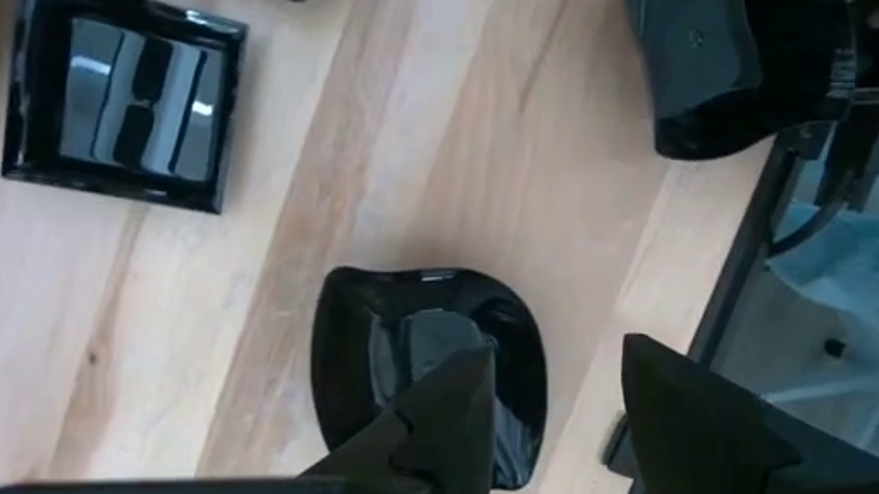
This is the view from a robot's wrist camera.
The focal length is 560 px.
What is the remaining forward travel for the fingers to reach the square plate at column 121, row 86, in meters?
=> About 0.088 m, forward only.
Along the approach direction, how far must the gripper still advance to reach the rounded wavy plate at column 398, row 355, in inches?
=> 2.9 in in the pointing direction.
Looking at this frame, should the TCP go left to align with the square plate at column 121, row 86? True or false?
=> true
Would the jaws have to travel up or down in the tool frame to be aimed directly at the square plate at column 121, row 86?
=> To aim directly at the square plate at column 121, row 86, the end effector must shift, in its own frame, up.
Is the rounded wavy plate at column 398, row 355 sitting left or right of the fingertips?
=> Easy: left.
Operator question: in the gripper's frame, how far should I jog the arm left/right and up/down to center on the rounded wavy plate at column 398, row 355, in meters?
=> Move the gripper 0.046 m left and 0.042 m down.
